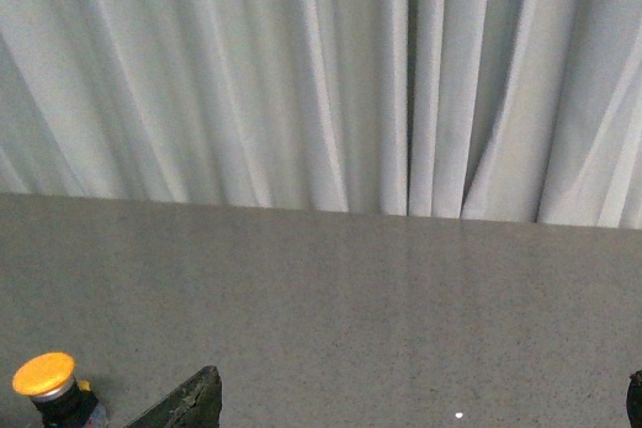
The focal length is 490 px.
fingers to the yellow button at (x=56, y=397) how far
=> Looks like 12.8 in.
